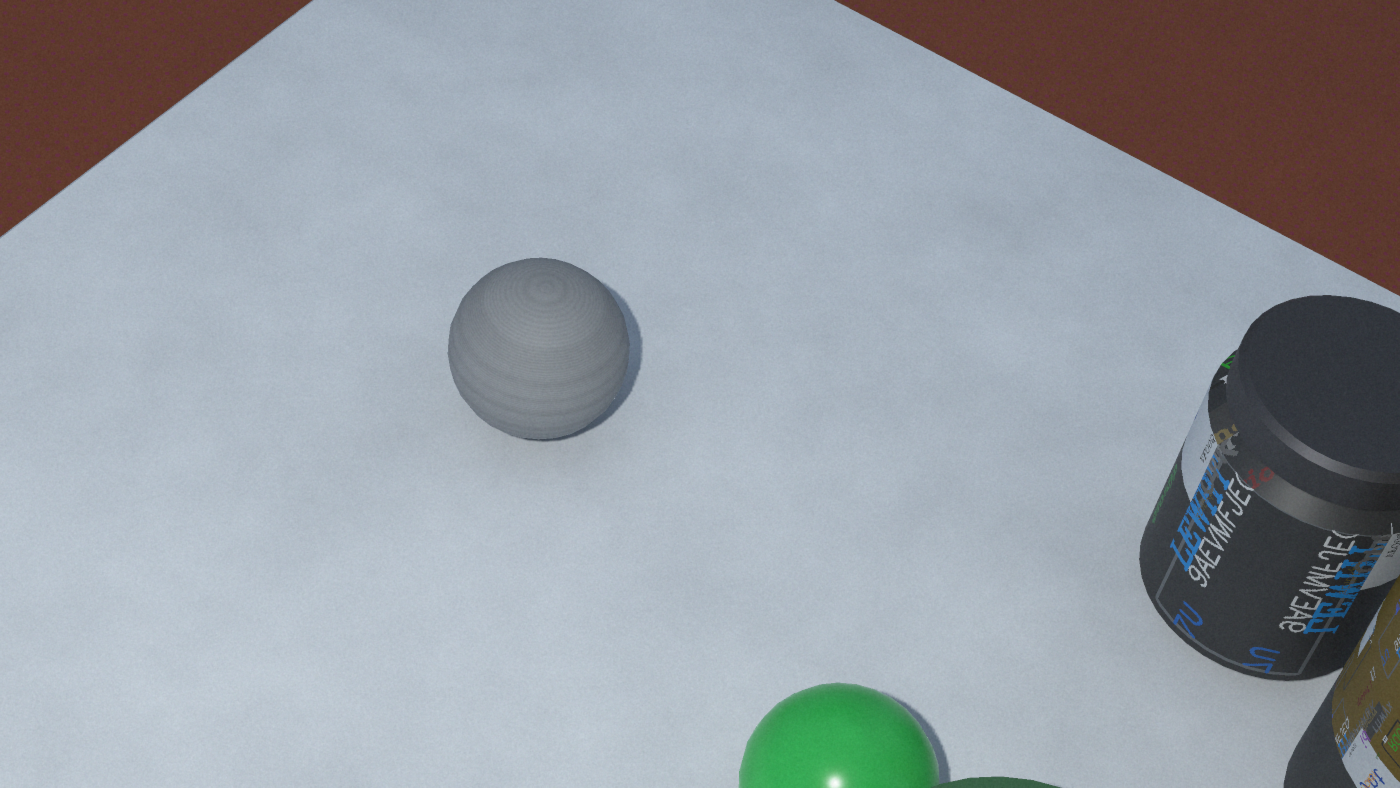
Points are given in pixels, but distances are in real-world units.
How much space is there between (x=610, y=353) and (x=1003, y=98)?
0.718 feet

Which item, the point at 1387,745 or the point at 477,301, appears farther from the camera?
the point at 477,301

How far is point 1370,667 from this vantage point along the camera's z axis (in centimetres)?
58.0

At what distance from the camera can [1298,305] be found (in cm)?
62.3

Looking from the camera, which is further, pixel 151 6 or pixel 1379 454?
pixel 151 6

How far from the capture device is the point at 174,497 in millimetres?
651

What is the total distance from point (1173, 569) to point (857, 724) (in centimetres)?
12.6

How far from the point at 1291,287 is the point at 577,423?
0.833ft

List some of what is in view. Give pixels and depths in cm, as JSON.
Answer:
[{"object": "ball", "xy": [538, 348], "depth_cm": 64.3}]

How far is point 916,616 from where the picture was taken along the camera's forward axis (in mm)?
657

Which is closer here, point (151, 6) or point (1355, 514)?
point (1355, 514)

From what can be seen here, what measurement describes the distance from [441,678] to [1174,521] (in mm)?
206

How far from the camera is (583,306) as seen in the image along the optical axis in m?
0.650

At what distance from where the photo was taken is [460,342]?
65.4 cm

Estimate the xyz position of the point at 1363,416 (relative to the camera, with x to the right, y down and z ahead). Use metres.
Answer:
(0.171, 0.006, 0.599)

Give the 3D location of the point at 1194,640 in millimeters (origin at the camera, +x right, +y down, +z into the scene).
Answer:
(139, 69, 653)

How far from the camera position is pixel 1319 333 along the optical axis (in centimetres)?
61.7

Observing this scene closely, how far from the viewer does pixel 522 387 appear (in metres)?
0.646
